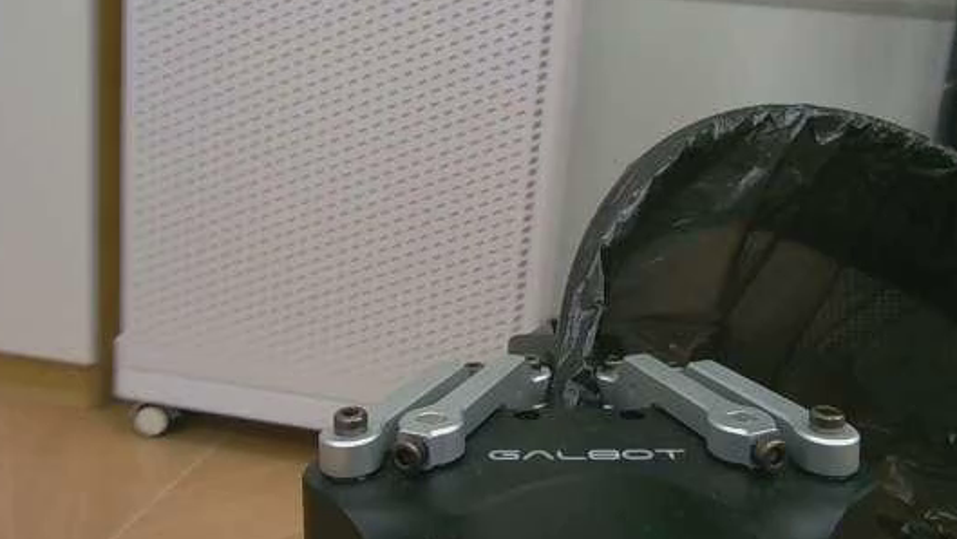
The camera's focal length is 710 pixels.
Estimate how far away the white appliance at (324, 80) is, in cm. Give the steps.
Physical size ~ 55.9 cm
Edge pixels: (127, 76), (571, 85)
Size in the image = sqrt((571 - 127)**2 + (85 - 76)**2) = 444 px
Distance = focal length * physical size / size in the image = 710 * 55.9 / 444 = 89.4 cm
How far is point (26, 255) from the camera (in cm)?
97.5
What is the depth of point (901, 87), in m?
1.266
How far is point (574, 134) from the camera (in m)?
1.323
